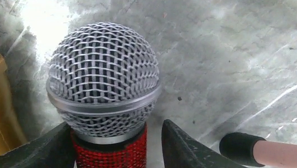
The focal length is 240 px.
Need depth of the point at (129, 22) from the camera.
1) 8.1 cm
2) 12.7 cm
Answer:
2)
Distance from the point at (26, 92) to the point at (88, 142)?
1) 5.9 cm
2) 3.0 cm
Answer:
1)
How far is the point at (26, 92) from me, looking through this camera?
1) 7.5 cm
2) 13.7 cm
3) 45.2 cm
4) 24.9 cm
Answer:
2)
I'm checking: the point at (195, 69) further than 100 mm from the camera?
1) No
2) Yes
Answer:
2)
